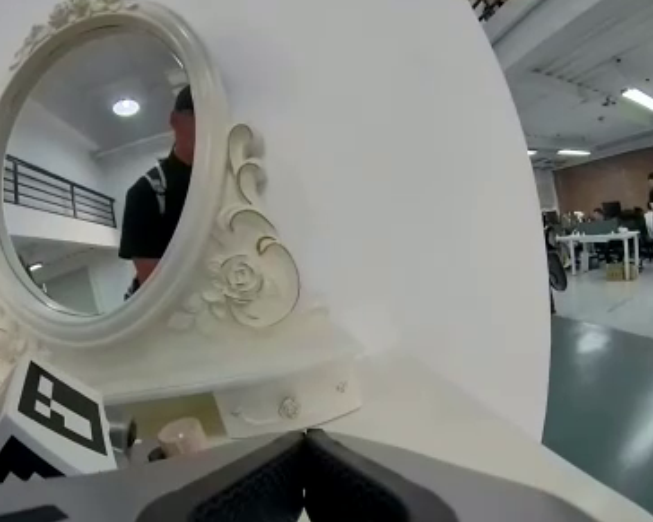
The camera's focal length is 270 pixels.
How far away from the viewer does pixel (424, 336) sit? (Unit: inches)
17.7in
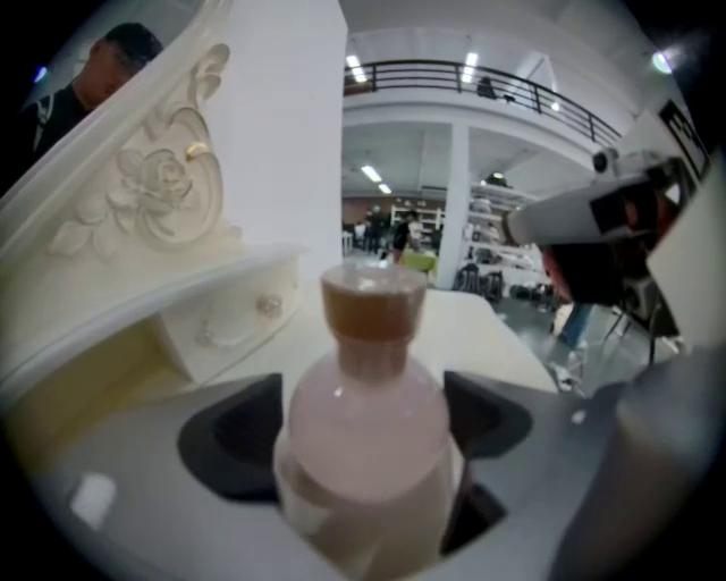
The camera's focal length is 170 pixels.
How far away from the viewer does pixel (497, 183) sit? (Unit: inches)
70.8in
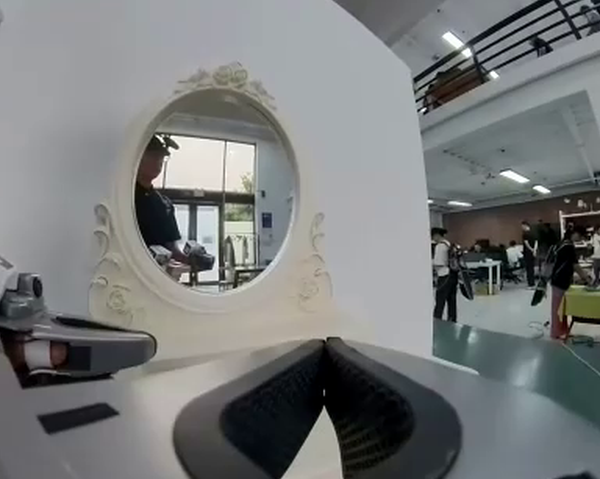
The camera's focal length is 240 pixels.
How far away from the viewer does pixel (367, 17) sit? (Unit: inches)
121.2in
